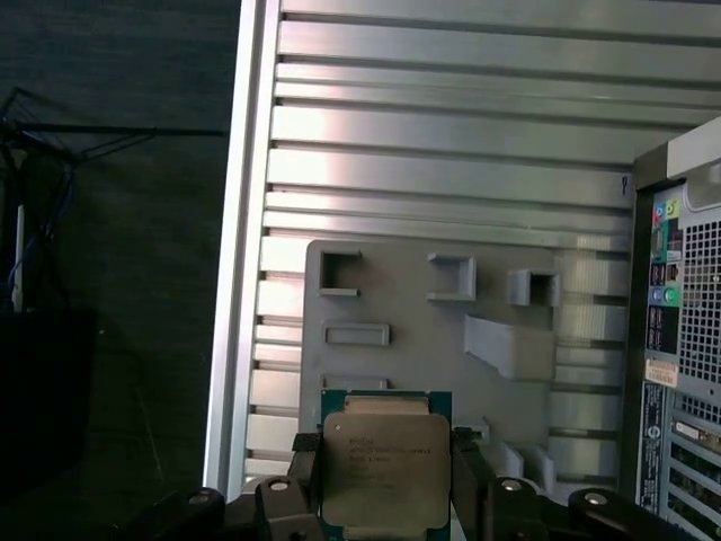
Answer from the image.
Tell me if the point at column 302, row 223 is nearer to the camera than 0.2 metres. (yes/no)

No.

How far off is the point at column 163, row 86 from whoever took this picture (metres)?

~1.305 metres.

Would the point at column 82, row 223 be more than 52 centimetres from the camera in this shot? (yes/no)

Yes.

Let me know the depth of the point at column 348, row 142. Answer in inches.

~15.9 inches.

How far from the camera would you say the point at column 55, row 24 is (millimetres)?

~1323 millimetres.

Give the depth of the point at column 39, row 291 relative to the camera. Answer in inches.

~49.7 inches.

